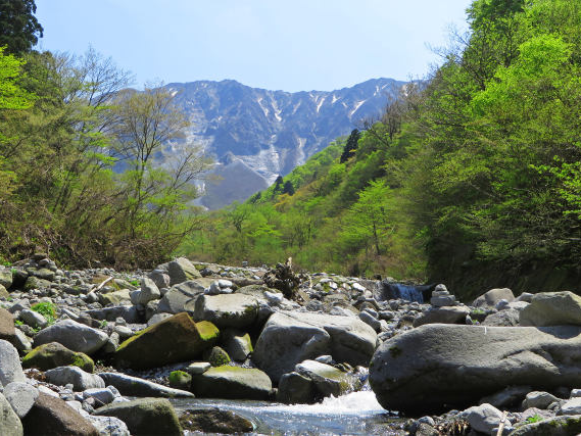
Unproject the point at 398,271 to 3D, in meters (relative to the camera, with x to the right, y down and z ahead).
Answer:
(7.00, 3.44, 33.59)

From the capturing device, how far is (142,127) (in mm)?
24085

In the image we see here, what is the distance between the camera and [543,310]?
20.2 feet

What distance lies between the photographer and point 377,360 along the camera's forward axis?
19.6 feet

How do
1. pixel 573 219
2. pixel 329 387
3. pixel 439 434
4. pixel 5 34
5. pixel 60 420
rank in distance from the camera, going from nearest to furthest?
pixel 60 420 < pixel 439 434 < pixel 329 387 < pixel 573 219 < pixel 5 34

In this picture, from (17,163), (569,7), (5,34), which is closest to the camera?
(17,163)

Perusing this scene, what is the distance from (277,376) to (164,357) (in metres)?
1.67

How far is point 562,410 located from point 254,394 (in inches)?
149

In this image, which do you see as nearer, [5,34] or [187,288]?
[187,288]

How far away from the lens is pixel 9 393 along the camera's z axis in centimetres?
392

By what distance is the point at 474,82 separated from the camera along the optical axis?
905 inches

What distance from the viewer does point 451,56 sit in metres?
24.4

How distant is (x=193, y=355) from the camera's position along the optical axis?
7818mm

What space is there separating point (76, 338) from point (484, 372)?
5.21m

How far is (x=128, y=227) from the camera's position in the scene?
21041mm

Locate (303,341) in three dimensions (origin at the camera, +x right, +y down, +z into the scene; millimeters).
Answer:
(200, 1874, 7851)

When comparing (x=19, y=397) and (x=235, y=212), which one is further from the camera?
(x=235, y=212)

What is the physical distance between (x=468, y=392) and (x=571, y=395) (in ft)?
3.26

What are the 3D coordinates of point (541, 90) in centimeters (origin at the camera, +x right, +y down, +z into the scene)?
(793, -403, 1645)

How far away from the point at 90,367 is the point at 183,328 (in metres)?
1.46

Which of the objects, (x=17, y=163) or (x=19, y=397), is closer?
(x=19, y=397)

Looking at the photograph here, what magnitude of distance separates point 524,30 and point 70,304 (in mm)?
20942

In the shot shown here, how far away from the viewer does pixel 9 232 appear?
15.8 metres
